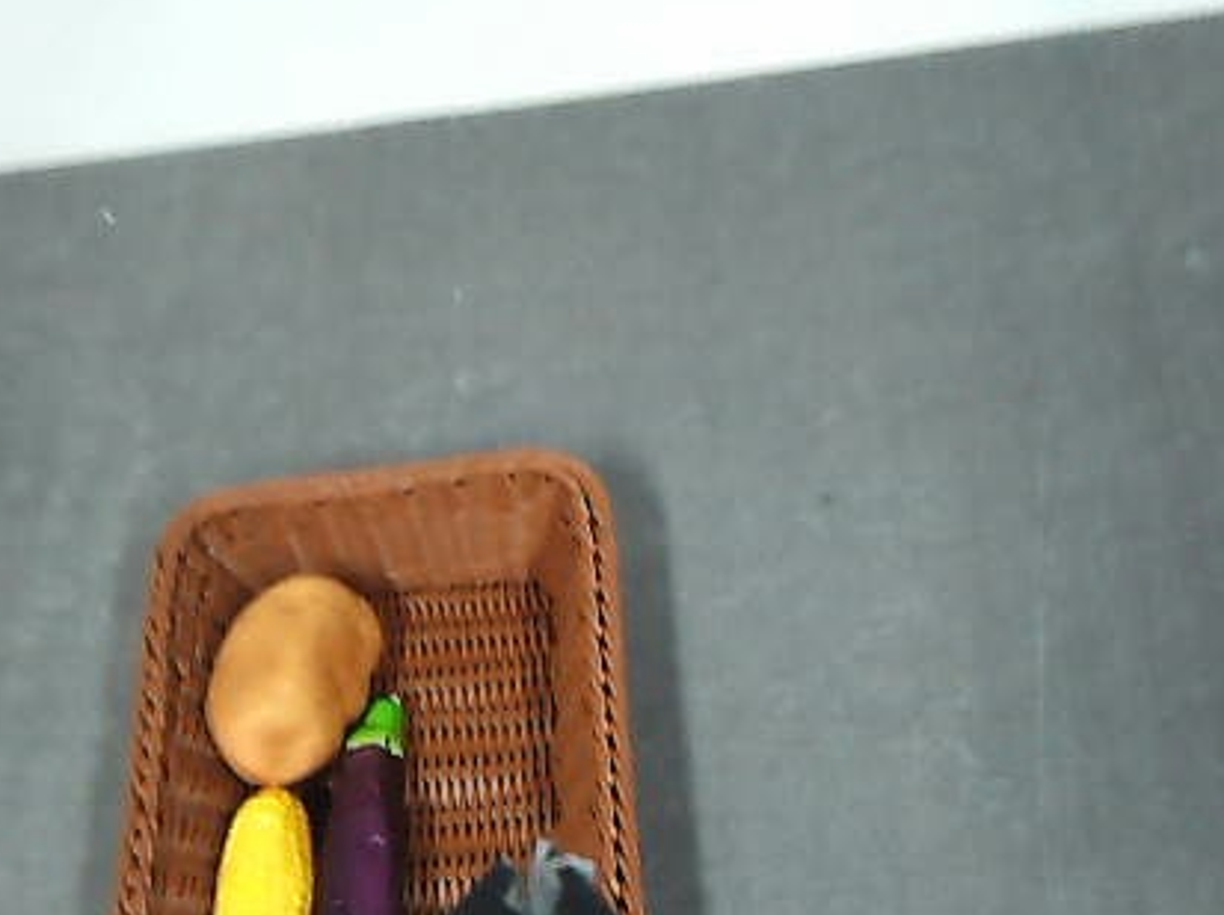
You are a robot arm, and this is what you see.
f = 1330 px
(1) After mirroring the image left-to-right, which would appear higher, the orange-brown potato or the dark purple eggplant?
Solution: the orange-brown potato
(2) Scanning this photo from top to bottom, which do you reach first, the orange-brown potato or the dark purple eggplant?
Solution: the orange-brown potato
(3) If I poke the dark purple eggplant on its right side, will it slide toward the centre of the photo?
Solution: no
